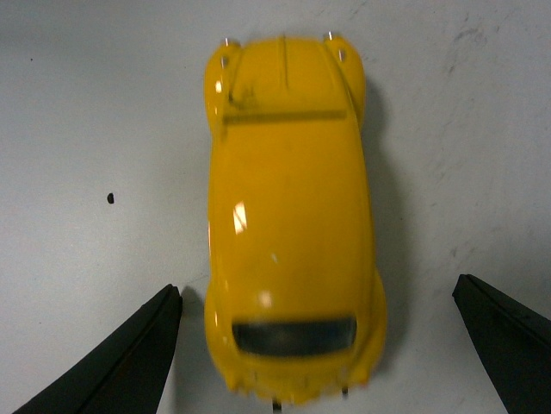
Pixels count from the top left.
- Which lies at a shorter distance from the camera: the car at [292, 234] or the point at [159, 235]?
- The car at [292, 234]
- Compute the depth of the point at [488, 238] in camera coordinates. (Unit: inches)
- Around 4.2 in
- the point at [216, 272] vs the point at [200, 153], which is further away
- The point at [200, 153]
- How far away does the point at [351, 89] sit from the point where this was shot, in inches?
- Around 3.6 in
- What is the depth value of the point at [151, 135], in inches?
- Around 4.4 in
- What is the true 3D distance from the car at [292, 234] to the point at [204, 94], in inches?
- Around 1.8 in
